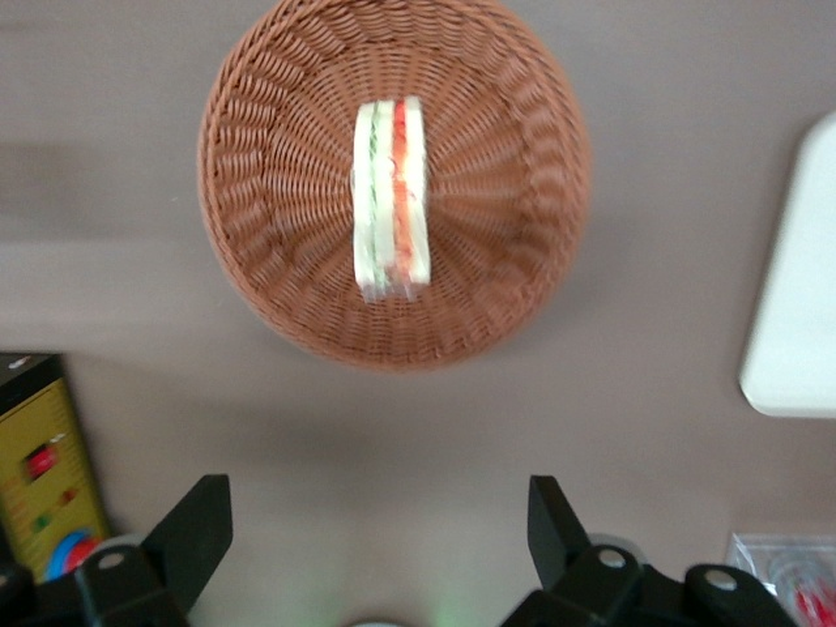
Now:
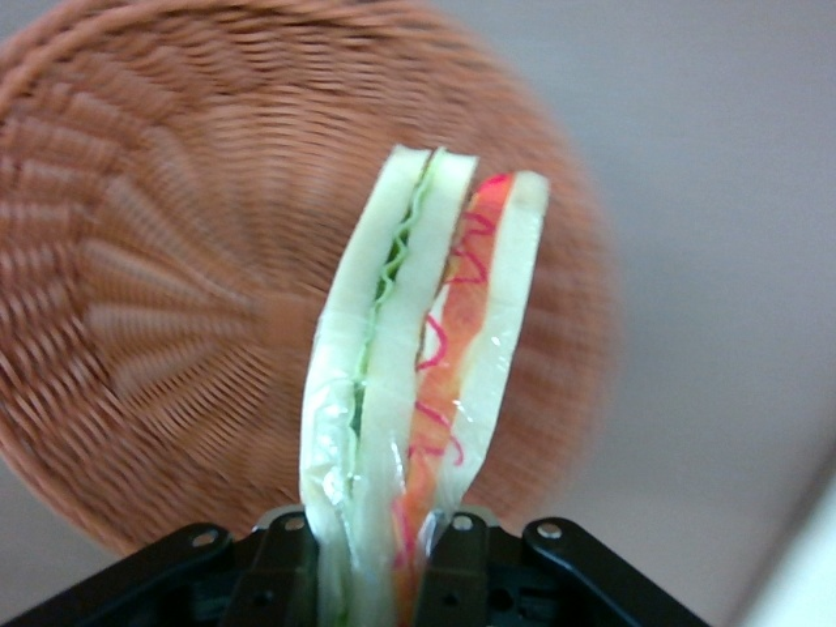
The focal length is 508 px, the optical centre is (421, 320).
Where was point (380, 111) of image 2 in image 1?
[417, 44]
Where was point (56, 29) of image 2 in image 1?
[246, 45]
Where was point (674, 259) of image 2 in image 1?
[622, 89]
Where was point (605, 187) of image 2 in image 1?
[565, 54]
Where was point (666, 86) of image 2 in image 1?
out of view
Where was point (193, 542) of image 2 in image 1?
on the gripper
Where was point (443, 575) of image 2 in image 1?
on the gripper
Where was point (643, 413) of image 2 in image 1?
[629, 201]
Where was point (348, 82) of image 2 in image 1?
[396, 31]
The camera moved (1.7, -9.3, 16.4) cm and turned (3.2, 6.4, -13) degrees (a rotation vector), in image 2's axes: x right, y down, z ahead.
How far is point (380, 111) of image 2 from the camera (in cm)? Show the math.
In image 1: (417, 44)
Lens distortion: small
Without the rotation = (417, 44) rotated by (-3.2, -6.4, 13) degrees = (419, 79)
Parallax in x = 419 - 380 = 39 px
Pixels from centre = 419 - 421 = -2 px
Depth = (focal length · move right - pixels from centre · move ahead) / parallax = (508 · 1.7 - (-2) · 16.4) / 39 = (863.6 - (-32.8)) / 39 = 896.4 / 39 = 23.0 cm
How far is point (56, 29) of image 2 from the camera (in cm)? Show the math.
In image 1: (246, 45)
Lens distortion: small
Without the rotation = (246, 45) rotated by (-3.2, -6.4, 13) degrees = (252, 32)
Parallax in x = 252 - 56 = 196 px
Pixels from centre = 252 - 421 = -169 px
Depth = (focal length · move right - pixels from centre · move ahead) / parallax = (508 · 1.7 - (-169) · 16.4) / 196 = (863.6 - (-2771.6)) / 196 = 3635.2 / 196 = 18.5 cm
